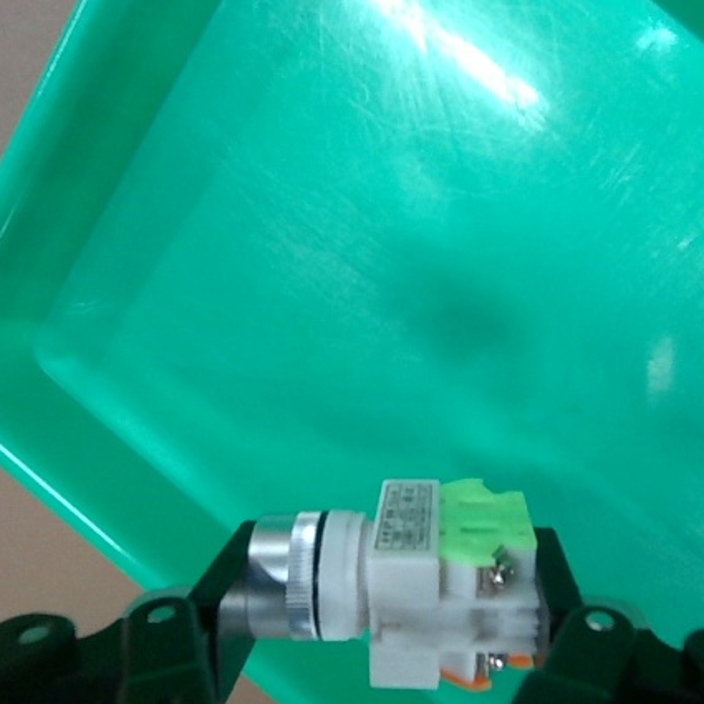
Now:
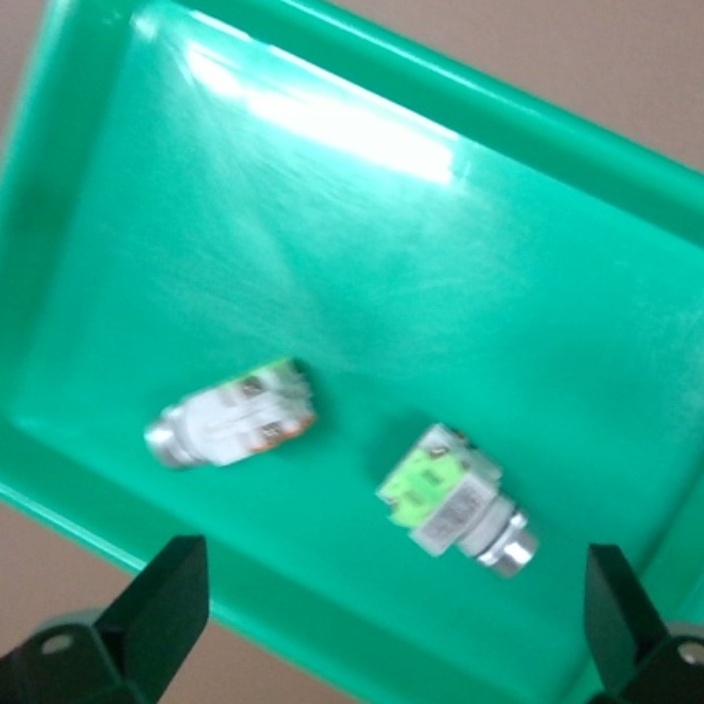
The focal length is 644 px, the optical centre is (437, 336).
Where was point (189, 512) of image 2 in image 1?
hidden
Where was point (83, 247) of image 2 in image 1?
[171, 148]
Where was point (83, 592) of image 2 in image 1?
[95, 583]
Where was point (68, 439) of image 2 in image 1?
[106, 400]
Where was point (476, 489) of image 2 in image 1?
hidden
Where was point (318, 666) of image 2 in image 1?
out of view
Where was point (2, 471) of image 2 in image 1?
[14, 429]
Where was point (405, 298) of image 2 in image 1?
[628, 337]
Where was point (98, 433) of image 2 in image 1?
[147, 402]
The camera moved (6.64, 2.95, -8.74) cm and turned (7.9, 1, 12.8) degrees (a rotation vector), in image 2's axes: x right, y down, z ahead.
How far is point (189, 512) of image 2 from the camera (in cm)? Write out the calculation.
In image 1: hidden, so can't triangulate
Depth ≈ 30.1 cm
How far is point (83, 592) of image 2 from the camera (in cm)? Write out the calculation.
In image 1: (95, 583)
Lens distortion: small
With the camera's turn undone = (95, 583) rotated by (-7.9, -1, -12.8) degrees = (133, 773)
Disparity in y = 773 − 592 = 181 px
Pixels from centre = 773 − 336 = 437 px
Depth = (focal length × move down − pixels from centre × move ahead) / disparity = (644 × 2.95 − 437 × (-8.74)) / 181 = (1899.8 − (-3819.38)) / 181 = 5719.18 / 181 = 31.6 cm
